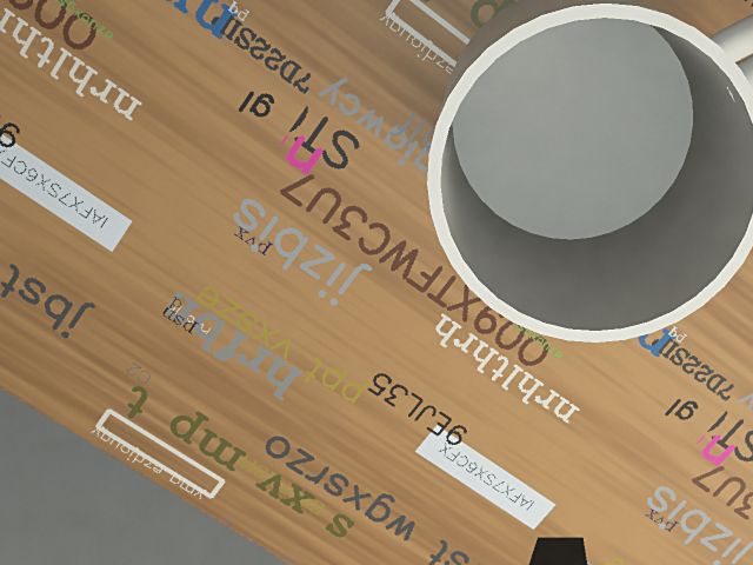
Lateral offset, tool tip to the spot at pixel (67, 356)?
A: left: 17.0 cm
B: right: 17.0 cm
A
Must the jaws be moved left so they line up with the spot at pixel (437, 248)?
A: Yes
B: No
A
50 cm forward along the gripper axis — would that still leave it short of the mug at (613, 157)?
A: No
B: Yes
A
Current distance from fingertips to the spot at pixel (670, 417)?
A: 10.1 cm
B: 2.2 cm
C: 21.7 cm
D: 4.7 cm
C
